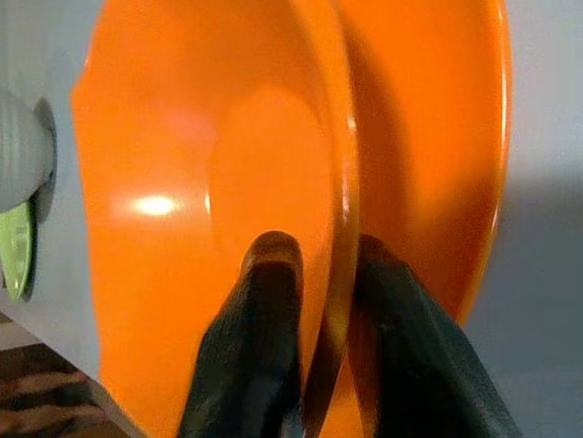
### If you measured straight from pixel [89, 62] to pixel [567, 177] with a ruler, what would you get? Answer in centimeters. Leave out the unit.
18.3

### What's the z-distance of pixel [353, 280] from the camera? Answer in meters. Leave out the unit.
0.071

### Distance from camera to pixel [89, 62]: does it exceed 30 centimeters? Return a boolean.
false

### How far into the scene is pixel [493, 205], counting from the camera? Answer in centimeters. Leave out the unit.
9.9

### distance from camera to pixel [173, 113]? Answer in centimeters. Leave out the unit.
18.1

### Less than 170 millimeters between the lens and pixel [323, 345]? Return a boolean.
true

